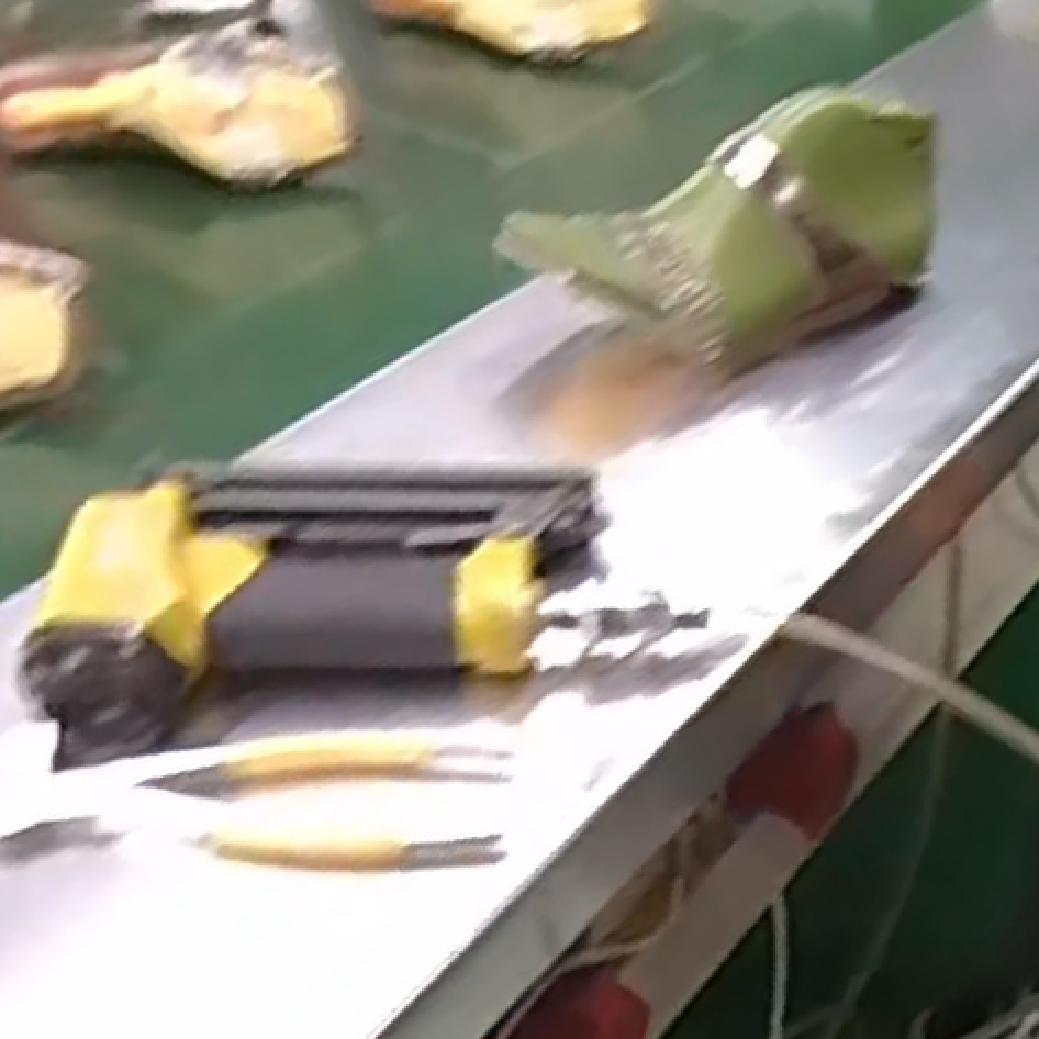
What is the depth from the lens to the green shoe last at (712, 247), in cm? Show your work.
Edges: (547, 275), (929, 113)
Physical span across the view ≈ 20.0 cm
Span in pixels = √((929 - 547)² + (275 - 113)²) = 415 px
Focal length ≈ 1580 px
Depth = focal length · physical span / span in pixels = 1580 · 20.0 / 415 = 76.1 cm
